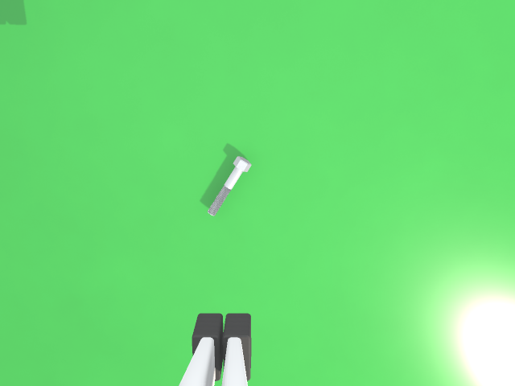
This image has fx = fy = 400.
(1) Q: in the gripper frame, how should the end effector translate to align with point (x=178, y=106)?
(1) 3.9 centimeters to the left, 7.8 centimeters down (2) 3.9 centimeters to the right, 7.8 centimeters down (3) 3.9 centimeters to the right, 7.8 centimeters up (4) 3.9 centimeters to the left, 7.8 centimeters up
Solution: (4)
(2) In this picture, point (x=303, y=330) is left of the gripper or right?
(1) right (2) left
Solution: (1)
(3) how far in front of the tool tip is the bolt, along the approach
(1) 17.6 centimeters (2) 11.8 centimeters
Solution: (2)
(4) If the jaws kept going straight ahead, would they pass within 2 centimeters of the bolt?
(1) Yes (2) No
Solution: (2)
